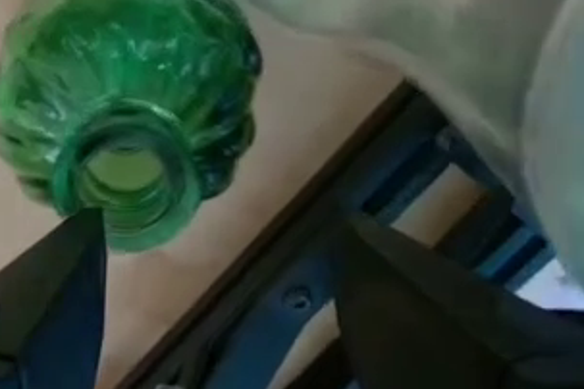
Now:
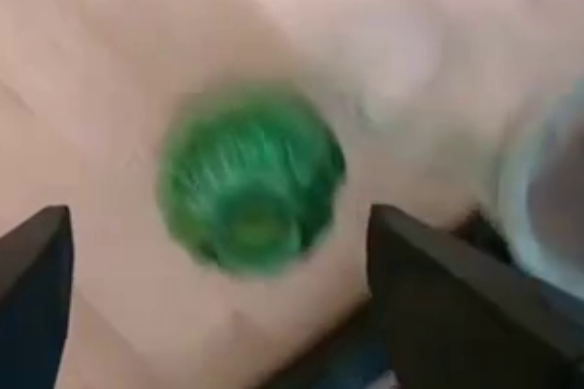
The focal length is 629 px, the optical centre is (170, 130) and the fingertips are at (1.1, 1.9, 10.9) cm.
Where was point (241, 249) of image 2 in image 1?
[108, 196]
